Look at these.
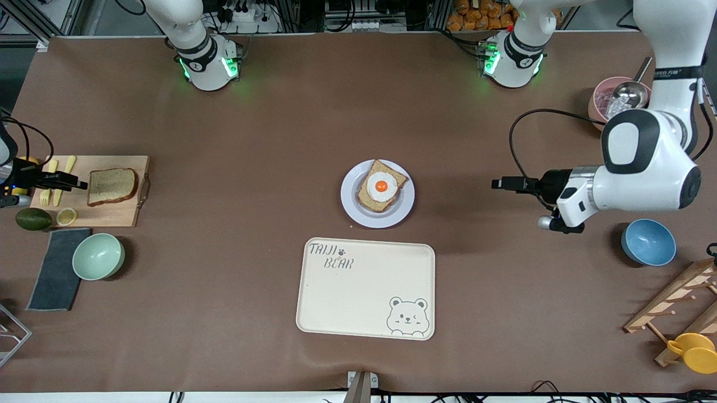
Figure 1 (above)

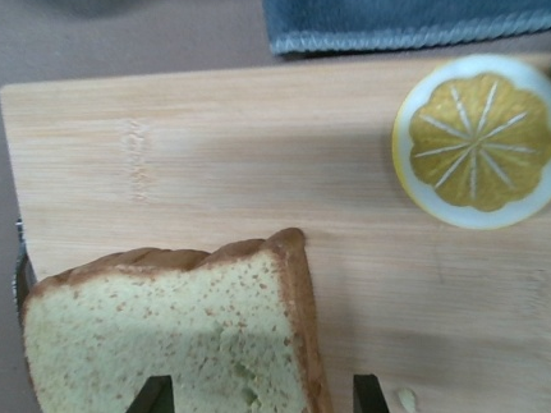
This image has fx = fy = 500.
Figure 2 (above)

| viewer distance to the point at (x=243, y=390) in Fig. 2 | 201 mm |
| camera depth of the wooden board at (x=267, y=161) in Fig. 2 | 193 mm |
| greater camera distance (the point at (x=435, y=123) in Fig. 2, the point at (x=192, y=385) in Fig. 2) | the point at (x=192, y=385) in Fig. 2 |
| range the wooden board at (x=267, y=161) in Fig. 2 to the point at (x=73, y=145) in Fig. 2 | 91 mm |
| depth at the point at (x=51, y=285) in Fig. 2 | 223 mm |
